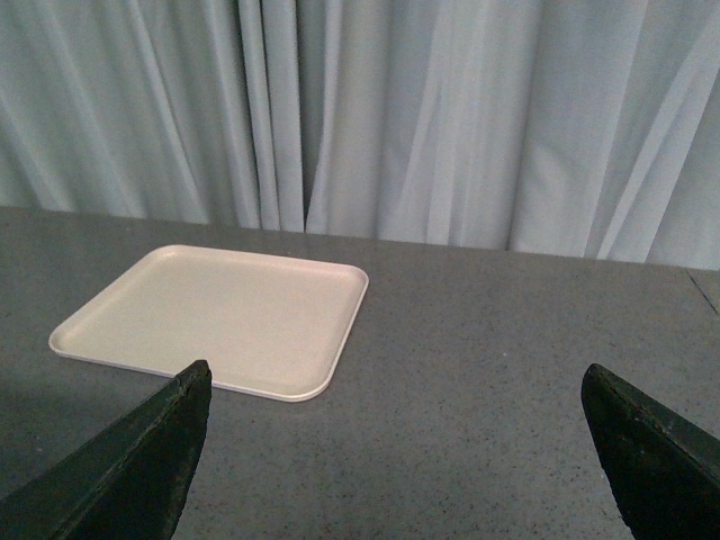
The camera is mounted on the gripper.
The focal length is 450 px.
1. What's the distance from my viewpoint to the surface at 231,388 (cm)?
About 41.9cm.
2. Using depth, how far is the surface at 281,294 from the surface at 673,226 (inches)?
Looks like 19.8in.
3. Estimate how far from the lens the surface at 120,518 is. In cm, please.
The camera is 6.8cm from the surface at 120,518.
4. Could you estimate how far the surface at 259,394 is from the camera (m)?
Depth: 0.412m.
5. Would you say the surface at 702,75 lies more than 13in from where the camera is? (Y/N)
Y
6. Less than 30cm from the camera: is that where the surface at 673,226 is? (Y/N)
N
